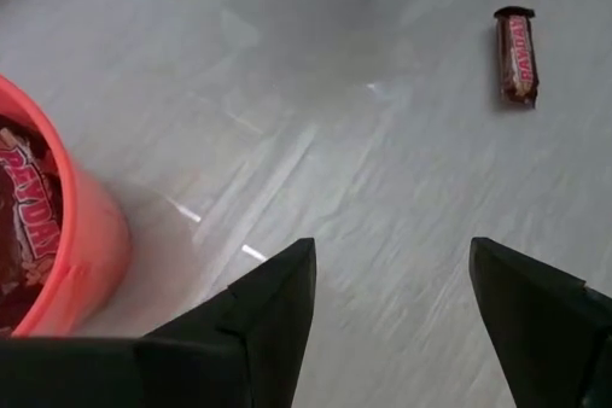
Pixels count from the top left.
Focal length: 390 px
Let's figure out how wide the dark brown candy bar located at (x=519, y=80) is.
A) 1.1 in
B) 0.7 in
A)
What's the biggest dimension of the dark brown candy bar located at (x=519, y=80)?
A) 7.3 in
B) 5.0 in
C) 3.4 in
C)
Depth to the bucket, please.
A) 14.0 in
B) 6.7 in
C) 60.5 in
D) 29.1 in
B)
